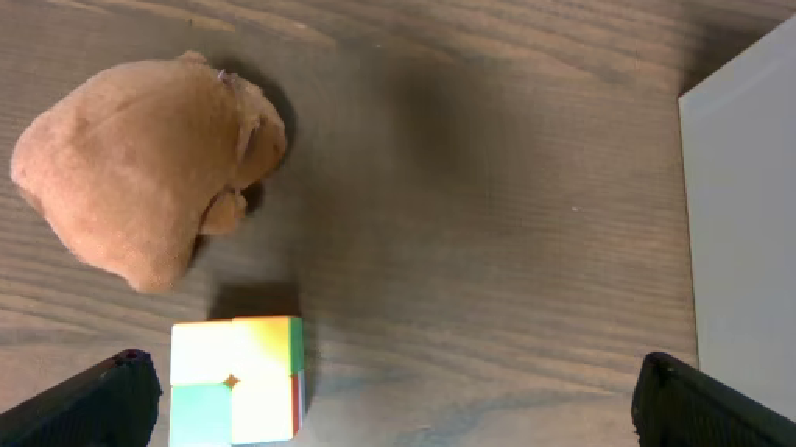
Tell me how to nudge the arm so it's aiming right at the brown plush toy @ <137, 161>. Measure in millimeters.
Left by 96 mm; up by 0 mm.
How far apart are the jaw tips and the small coloured puzzle cube @ <237, 373>? Measure in millimeters.
Approx. 131 mm.
Find the distance between the brown plush toy @ <137, 161> and the camera. Measure in millimeters.
Approx. 195 mm.
